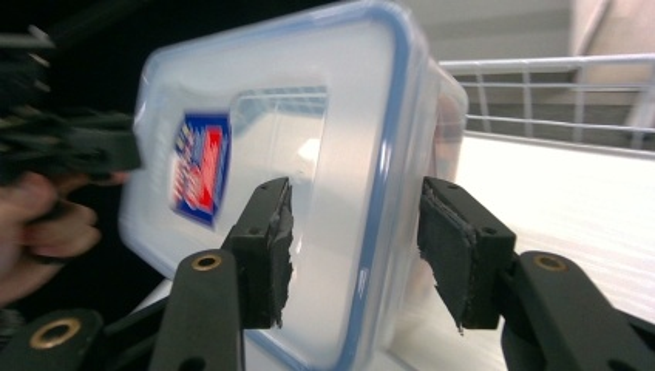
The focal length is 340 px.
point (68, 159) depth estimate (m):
0.197
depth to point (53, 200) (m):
0.239
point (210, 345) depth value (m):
0.047
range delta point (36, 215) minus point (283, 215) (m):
0.134
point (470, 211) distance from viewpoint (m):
0.077
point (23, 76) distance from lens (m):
0.238
